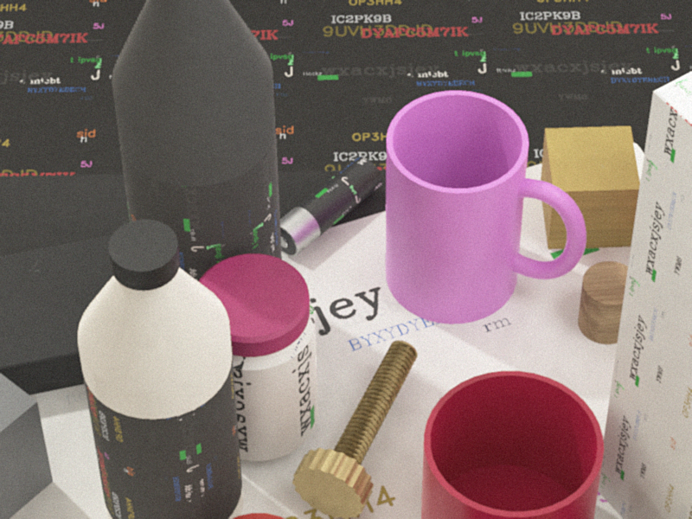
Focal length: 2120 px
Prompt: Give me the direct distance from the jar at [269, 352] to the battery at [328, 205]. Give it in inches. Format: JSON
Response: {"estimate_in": 6.9}

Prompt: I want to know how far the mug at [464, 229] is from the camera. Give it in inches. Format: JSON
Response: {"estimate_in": 42.7}

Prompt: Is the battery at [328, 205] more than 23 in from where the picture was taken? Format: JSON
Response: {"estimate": true}

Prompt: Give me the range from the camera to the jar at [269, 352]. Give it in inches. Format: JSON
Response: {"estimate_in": 40.0}

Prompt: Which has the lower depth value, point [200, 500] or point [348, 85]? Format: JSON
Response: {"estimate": "point [200, 500]"}

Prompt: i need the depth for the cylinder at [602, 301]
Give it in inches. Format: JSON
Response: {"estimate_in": 43.6}

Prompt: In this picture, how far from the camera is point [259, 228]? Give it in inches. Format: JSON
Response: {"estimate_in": 41.3}

